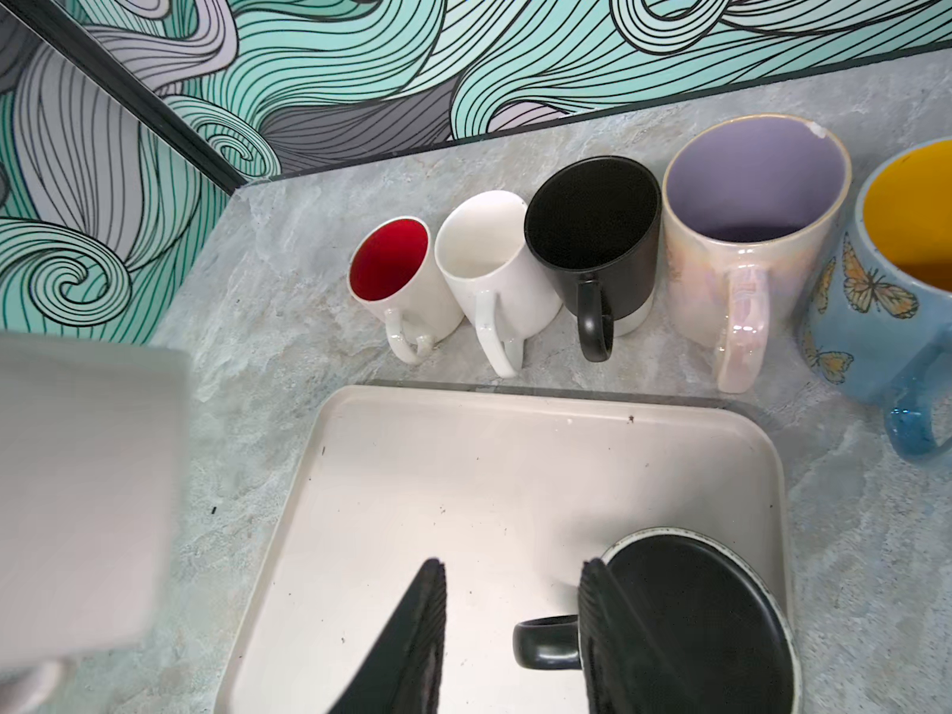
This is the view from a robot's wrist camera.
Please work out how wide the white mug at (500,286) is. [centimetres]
6.7 centimetres
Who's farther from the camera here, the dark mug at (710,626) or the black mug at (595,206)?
the black mug
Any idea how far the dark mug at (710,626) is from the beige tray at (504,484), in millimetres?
171 millimetres
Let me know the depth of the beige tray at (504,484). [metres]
0.305 metres
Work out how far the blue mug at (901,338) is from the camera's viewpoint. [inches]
7.3 inches
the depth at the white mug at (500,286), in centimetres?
29.0 centimetres
